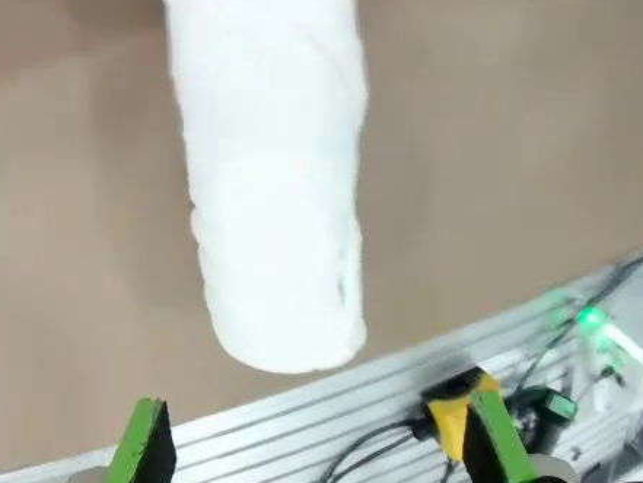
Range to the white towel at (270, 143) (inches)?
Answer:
8.1 in
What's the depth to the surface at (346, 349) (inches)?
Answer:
9.7 in
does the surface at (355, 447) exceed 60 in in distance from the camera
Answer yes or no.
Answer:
No
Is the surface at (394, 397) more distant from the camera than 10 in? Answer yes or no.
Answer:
Yes
